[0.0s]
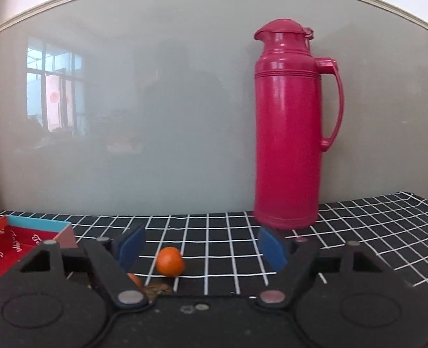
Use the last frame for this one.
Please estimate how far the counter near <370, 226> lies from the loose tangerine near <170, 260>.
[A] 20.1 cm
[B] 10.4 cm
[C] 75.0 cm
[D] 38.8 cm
D
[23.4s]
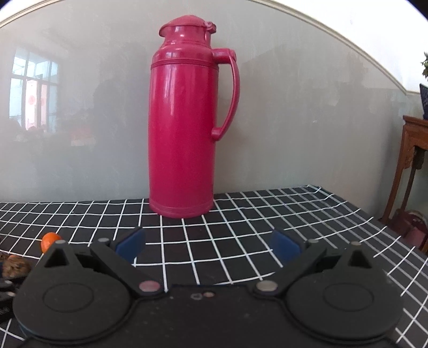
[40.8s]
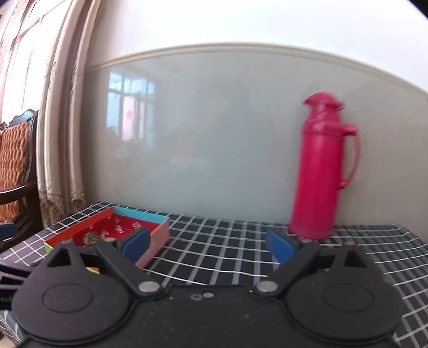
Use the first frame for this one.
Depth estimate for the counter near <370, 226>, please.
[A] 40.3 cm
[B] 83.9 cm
A
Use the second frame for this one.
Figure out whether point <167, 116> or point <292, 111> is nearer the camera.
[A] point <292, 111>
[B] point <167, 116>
B
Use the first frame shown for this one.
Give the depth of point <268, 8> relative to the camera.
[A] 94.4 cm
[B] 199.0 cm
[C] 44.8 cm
C
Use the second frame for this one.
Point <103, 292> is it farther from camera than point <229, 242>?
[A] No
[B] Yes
A
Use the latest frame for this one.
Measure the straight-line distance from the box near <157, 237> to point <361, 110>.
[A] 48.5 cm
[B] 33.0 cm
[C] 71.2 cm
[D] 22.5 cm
C
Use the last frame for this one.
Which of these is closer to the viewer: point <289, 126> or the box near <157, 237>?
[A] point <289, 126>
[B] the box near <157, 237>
B
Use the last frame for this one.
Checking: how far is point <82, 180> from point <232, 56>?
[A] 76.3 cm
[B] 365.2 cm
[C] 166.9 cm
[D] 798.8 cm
A
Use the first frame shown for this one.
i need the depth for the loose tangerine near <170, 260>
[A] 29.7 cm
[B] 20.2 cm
A
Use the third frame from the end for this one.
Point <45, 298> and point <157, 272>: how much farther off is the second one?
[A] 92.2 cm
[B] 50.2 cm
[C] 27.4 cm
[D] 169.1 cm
C
